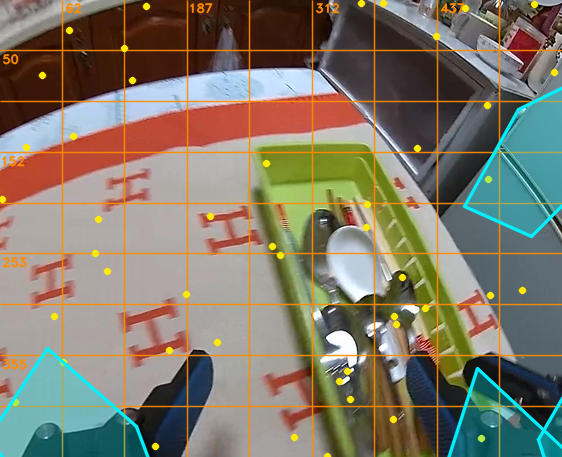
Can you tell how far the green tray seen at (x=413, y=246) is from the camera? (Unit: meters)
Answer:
0.243
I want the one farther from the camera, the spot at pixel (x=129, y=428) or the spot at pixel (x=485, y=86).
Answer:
spot at pixel (x=485, y=86)
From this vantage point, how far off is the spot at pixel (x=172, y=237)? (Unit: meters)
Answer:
0.256
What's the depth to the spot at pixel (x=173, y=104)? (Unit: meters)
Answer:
0.387
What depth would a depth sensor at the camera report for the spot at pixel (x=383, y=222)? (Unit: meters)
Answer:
0.280
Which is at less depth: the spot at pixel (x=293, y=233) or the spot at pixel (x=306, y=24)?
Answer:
spot at pixel (x=293, y=233)
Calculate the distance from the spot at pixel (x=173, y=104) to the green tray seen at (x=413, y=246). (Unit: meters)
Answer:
0.353
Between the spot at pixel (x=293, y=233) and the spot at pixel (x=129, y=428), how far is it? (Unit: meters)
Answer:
0.224
